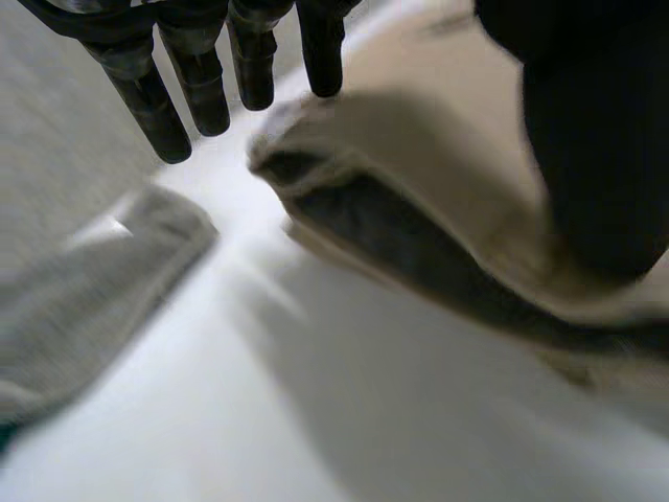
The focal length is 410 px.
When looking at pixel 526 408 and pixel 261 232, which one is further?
pixel 261 232

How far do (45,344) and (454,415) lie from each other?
23.4 centimetres

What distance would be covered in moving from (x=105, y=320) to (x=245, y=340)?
120mm

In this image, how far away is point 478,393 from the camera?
14.8cm

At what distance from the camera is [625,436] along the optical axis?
12.7 centimetres

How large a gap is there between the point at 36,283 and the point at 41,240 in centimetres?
32.9

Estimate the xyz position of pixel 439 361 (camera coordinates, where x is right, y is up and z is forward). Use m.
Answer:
(0.041, -0.042, 0.162)

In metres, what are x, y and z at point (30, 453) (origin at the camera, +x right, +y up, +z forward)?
(-0.169, -0.110, 0.225)

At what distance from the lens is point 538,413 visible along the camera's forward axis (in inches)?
5.41

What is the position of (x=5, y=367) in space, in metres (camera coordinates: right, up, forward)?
(-0.183, -0.063, 0.226)

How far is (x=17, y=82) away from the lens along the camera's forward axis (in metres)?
0.474

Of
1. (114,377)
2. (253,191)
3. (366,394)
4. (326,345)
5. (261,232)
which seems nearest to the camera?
(366,394)

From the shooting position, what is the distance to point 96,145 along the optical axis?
53.6 cm

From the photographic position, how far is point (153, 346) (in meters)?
0.248

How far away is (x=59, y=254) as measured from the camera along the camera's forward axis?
0.946 ft

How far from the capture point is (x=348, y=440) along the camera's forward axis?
0.486 ft

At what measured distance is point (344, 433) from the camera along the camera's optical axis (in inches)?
5.93

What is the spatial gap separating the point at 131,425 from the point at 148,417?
0.011 meters

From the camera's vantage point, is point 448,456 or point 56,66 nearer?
point 448,456

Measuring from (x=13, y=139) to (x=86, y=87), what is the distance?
0.106 metres

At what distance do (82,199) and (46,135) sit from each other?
0.086m

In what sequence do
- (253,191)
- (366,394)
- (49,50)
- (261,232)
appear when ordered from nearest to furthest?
(366,394) < (261,232) < (253,191) < (49,50)

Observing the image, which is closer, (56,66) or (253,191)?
(253,191)
